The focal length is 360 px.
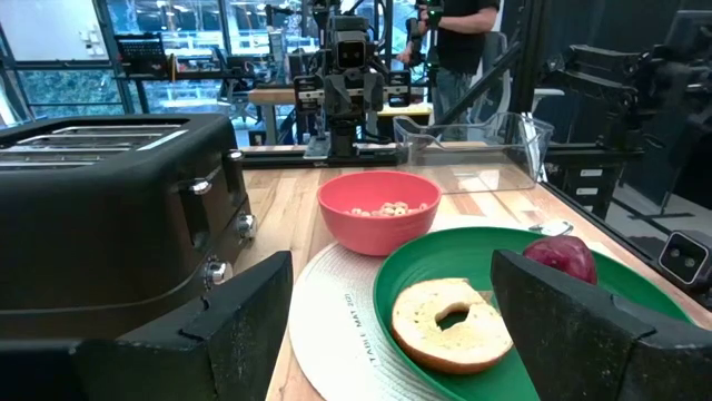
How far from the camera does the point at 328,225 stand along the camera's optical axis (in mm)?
432

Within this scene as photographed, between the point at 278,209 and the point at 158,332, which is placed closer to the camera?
the point at 158,332

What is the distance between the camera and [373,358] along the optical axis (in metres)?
0.311

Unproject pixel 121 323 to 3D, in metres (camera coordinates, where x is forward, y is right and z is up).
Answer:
(0.278, -0.185, -0.093)

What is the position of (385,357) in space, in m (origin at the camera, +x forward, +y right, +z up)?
(0.312, 0.023, -0.132)

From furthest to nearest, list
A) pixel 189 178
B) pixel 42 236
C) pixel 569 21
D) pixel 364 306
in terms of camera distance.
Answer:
1. pixel 569 21
2. pixel 364 306
3. pixel 189 178
4. pixel 42 236

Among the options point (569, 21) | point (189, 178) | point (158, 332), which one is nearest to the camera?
point (158, 332)

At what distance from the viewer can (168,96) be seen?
4.245 metres

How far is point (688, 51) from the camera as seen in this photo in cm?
62.9

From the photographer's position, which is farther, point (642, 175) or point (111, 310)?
point (642, 175)

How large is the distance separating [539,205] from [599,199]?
0.338 m

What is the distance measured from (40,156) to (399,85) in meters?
0.464

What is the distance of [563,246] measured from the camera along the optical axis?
1.112 ft

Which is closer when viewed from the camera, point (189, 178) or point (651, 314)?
point (651, 314)

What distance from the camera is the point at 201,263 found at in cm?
32.2

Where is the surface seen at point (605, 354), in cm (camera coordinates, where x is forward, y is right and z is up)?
(6.3, 4.4, -2.7)

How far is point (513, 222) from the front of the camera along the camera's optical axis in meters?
0.539

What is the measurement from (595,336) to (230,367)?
0.223 ft

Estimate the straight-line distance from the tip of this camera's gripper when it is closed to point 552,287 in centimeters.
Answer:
4.5

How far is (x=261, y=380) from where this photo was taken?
82 mm

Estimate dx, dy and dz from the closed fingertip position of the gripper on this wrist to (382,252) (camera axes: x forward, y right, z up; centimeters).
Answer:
(30.8, 1.6, -3.6)

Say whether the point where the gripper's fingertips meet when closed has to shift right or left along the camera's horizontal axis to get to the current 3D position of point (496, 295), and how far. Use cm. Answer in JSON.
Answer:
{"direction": "right", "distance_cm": 3.0}

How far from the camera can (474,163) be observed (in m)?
0.622

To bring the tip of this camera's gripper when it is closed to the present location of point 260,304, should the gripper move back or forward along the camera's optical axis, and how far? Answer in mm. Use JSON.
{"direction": "back", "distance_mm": 30}

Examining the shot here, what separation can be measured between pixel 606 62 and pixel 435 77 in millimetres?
1469

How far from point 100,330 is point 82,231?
0.278ft

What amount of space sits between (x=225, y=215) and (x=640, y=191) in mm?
3609
